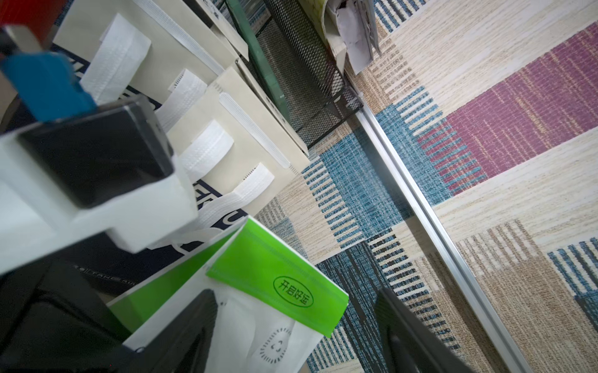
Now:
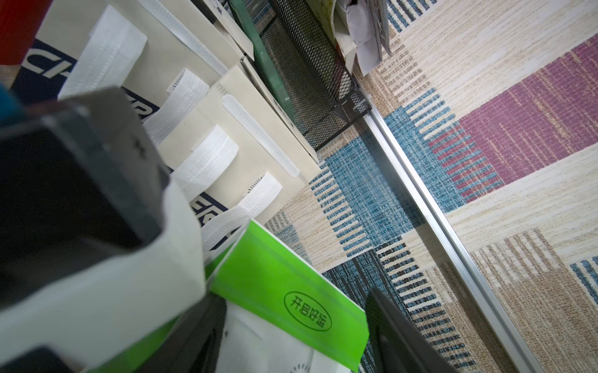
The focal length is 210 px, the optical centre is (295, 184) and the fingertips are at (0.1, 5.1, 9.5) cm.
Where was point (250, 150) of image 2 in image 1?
[245, 143]
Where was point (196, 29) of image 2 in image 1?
[195, 33]
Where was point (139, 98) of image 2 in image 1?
[144, 96]
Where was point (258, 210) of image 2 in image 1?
[251, 197]
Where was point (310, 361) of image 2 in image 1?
[291, 328]
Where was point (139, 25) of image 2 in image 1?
[144, 31]
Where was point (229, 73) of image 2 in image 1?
[225, 73]
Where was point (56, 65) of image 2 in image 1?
[71, 66]
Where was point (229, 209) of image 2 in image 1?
[224, 195]
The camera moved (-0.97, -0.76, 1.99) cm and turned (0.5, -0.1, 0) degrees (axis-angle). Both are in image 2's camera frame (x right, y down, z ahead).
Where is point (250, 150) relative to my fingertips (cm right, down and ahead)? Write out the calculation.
Same point in image 1: (245, 143)
Lens distortion: small
Without the rotation = (245, 143) rotated by (-0.5, 0.1, 0) degrees = (245, 145)
Parallax in x = 245 - 250 = -5 px, too small to triangulate
Depth by eye ≈ 18.3 cm
Right of the camera ≈ -3.9 cm
Down from the camera ≈ -2.8 cm
Offset = (right, down, depth) - fingertips = (-3.9, -2.8, 18.3) - (0.1, 5.1, 9.5) = (-4.0, -7.9, 8.8) cm
Between the fingers? no
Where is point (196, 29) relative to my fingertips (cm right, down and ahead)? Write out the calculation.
Same point in image 1: (195, 33)
Lens distortion: small
Without the rotation = (195, 33) rotated by (-0.5, 0.1, 0) degrees = (196, 36)
Parallax in y = 36 - 29 = 7 px, too small to triangulate
Depth by eye ≈ 16.9 cm
Right of the camera ≈ -8.0 cm
Down from the camera ≈ -11.7 cm
Offset = (right, down, depth) - fingertips = (-8.0, -11.7, 16.9) - (0.1, 5.1, 9.5) = (-8.1, -16.8, 7.4) cm
Between the fingers? no
